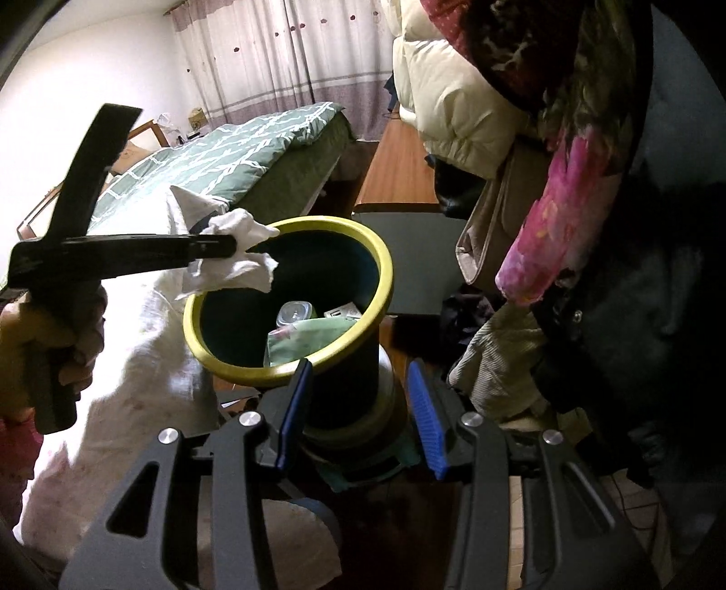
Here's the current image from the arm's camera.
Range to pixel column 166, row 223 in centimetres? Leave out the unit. 33.9
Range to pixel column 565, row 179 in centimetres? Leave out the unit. 12.2
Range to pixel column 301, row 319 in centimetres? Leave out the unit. 37.0
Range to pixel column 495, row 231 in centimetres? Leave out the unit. 25.1
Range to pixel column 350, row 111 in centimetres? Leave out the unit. 242.1
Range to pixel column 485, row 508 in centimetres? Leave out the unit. 4.3
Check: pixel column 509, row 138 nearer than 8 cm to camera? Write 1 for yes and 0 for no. 0
